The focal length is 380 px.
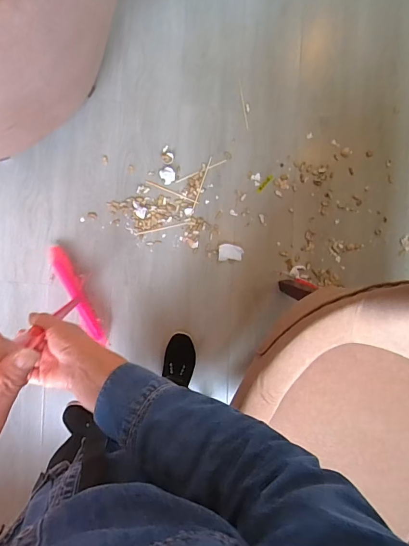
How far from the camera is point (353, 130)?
42.20 inches

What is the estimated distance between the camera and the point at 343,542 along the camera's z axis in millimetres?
230

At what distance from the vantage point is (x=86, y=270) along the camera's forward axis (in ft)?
3.826

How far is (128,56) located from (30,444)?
47.97 inches

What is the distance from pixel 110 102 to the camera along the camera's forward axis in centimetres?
110.8

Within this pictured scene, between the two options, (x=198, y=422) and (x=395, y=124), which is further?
(x=395, y=124)

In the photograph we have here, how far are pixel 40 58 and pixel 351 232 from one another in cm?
89.2

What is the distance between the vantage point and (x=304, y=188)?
1.118 m

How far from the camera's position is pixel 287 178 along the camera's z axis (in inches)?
44.22

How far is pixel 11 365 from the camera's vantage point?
9.96 inches

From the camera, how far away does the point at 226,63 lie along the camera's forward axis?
107.5cm

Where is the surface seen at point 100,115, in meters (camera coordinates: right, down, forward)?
(-0.306, -0.463, 1.114)

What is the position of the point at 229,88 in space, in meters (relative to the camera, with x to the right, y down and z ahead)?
(0.073, -0.531, 1.092)

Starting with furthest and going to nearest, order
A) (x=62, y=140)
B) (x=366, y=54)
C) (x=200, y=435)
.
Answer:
(x=62, y=140), (x=366, y=54), (x=200, y=435)

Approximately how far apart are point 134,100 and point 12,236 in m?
0.552

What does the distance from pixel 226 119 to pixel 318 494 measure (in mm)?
1039

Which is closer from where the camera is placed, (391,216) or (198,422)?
(198,422)

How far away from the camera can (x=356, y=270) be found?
111.6cm

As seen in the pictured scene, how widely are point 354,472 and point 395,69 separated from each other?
0.996 m

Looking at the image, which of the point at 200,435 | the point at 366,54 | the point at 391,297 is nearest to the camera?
the point at 200,435

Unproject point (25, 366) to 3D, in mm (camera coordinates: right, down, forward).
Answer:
(-121, 63, 257)

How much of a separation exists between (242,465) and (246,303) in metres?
0.859

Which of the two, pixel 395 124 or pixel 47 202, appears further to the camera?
pixel 47 202
